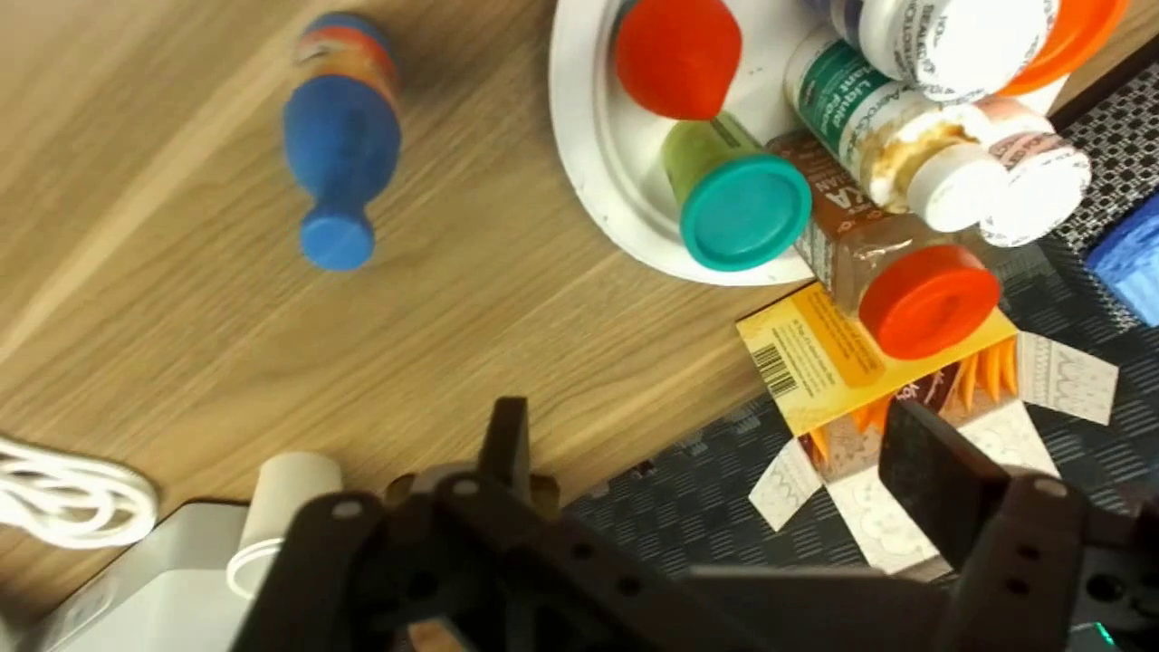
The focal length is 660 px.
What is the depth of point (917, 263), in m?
0.228
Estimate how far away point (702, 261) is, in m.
0.266
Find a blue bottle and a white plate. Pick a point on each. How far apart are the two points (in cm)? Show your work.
Blue bottle: at (340, 116), depth: about 18.2 cm
White plate: at (609, 134), depth: about 26.9 cm
Offset in the image plane: about 8.0 cm
Depth offset = 26.9 - 18.2 = 8.7 cm
Total distance = sqrt(offset in the image plane^2 + depth offset^2) = sqrt(8.0^2 + 8.7^2) = 11.8 cm
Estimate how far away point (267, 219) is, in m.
0.277
